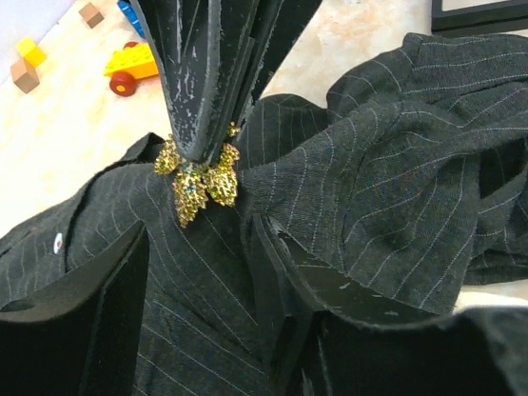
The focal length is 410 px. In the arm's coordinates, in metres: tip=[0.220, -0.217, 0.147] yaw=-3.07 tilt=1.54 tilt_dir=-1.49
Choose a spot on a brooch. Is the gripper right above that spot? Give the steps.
Brooch: at (205, 181)
Going straight down, the gripper lands at: (204, 227)
Error right in the picture ≈ 0.009 m
Error up in the picture ≈ 0.007 m
Picture right, in the arm's axes = (cos(yaw), sin(yaw)) = (cos(-3.07), sin(-3.07)) = (-0.997, -0.072)
Picture up, in the arm's axes = (-sin(yaw), cos(yaw)) = (0.072, -0.997)
Move = error right × picture right + error up × picture up = 0.009 × (-0.997, -0.072) + 0.007 × (0.072, -0.997) = (-0.008, -0.008) m
Goal = tip + move = (0.220, -0.217) + (-0.008, -0.008) = (0.212, -0.225) m
Distance to move = √((-0.008)² + (-0.008)²) = 0.011 m
Lined up (within 0.02 m)? 0.011 < 0.02, so yes
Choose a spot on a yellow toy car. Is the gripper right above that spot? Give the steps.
Yellow toy car: at (131, 65)
Going straight down, the gripper lands at: (204, 227)
Error right in the picture ≈ -0.132 m
Error up in the picture ≈ 0.285 m
Picture right, in the arm's axes = (cos(yaw), sin(yaw)) = (cos(-3.07), sin(-3.07)) = (-0.997, -0.072)
Picture up, in the arm's axes = (-sin(yaw), cos(yaw)) = (0.072, -0.997)
Move = error right × picture right + error up × picture up = -0.132 × (-0.997, -0.072) + 0.285 × (0.072, -0.997) = (0.152, -0.275) m
Goal = tip + move = (0.220, -0.217) + (0.152, -0.275) = (0.372, -0.492) m
Distance to move = √(0.152² + (-0.275)²) = 0.314 m
Lined up (within 0.02 m)? 0.314 ≥ 0.02, so no
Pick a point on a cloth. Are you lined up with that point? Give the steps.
Cloth: at (415, 179)
Going straight down, the gripper lands at: (204, 227)
Error right in the picture ≈ 0.078 m
Error up in the picture ≈ 0.040 m
Picture right, in the arm's axes = (cos(yaw), sin(yaw)) = (cos(-3.07), sin(-3.07)) = (-0.997, -0.072)
Picture up, in the arm's axes = (-sin(yaw), cos(yaw)) = (0.072, -0.997)
Move = error right × picture right + error up × picture up = 0.078 × (-0.997, -0.072) + 0.040 × (0.072, -0.997) = (-0.075, -0.045) m
Goal = tip + move = (0.220, -0.217) + (-0.075, -0.045) = (0.145, -0.262) m
Distance to move = √((-0.075)² + (-0.045)²) = 0.087 m
Lined up (within 0.02 m)? 0.087 ≥ 0.02, so no
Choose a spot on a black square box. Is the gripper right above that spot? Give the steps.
Black square box: at (521, 12)
Going straight down, the gripper lands at: (204, 227)
Error right in the picture ≈ 0.185 m
Error up in the picture ≈ 0.181 m
Picture right, in the arm's axes = (cos(yaw), sin(yaw)) = (cos(-3.07), sin(-3.07)) = (-0.997, -0.072)
Picture up, in the arm's axes = (-sin(yaw), cos(yaw)) = (0.072, -0.997)
Move = error right × picture right + error up × picture up = 0.185 × (-0.997, -0.072) + 0.181 × (0.072, -0.997) = (-0.171, -0.194) m
Goal = tip + move = (0.220, -0.217) + (-0.171, -0.194) = (0.049, -0.411) m
Distance to move = √((-0.171)² + (-0.194)²) = 0.259 m
Lined up (within 0.02 m)? 0.259 ≥ 0.02, so no
